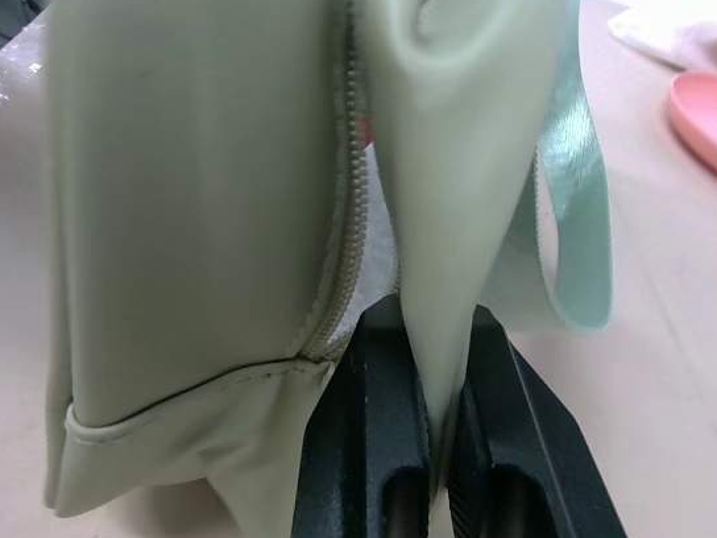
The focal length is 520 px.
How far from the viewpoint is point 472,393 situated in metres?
0.063

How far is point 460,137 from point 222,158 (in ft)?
0.102

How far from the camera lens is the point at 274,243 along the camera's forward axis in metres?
0.079

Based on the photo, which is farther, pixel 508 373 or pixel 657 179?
pixel 657 179

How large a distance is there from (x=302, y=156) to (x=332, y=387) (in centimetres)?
3.2

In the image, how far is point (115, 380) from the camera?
82 mm

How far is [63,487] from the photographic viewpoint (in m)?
0.095

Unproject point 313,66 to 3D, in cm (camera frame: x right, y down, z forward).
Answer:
(-0.6, -2.7, 6.8)

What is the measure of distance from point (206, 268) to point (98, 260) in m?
0.014

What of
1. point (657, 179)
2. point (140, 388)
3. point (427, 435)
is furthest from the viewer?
point (657, 179)

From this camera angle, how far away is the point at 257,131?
0.225ft

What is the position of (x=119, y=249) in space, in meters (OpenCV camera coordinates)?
(-0.032, -0.003, 0.069)

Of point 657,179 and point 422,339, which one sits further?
point 657,179

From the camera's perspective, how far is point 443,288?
0.064 m

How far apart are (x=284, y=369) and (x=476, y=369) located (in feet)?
0.144

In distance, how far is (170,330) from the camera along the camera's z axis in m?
0.081

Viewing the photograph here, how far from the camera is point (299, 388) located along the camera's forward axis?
0.101 metres

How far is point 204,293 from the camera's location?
8.0cm

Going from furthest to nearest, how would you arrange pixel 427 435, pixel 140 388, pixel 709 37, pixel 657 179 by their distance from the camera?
pixel 709 37
pixel 657 179
pixel 140 388
pixel 427 435

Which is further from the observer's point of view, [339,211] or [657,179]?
[657,179]

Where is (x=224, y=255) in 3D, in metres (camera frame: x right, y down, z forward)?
(-0.020, -0.002, 0.077)

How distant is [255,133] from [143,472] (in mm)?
69
